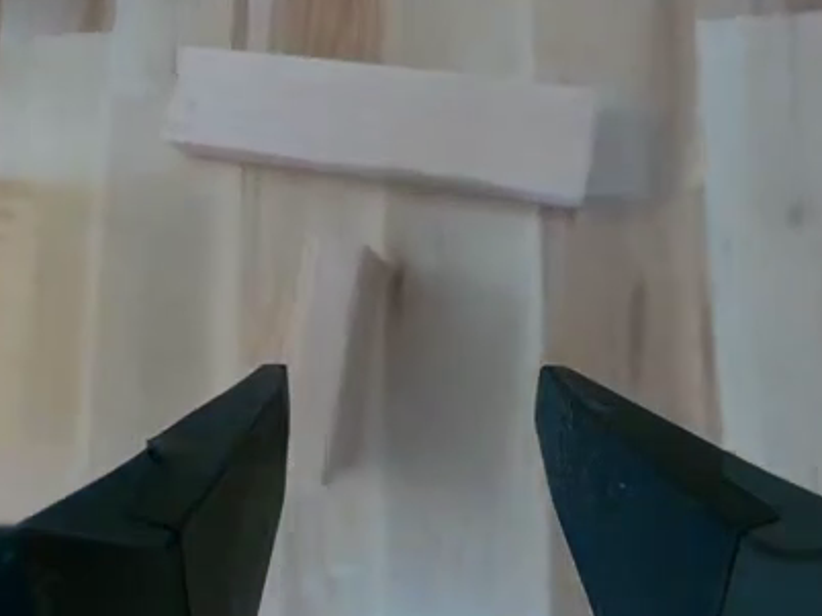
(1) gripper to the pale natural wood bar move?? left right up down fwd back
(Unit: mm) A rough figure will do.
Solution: 6 mm to the left, 34 mm up and 92 mm forward
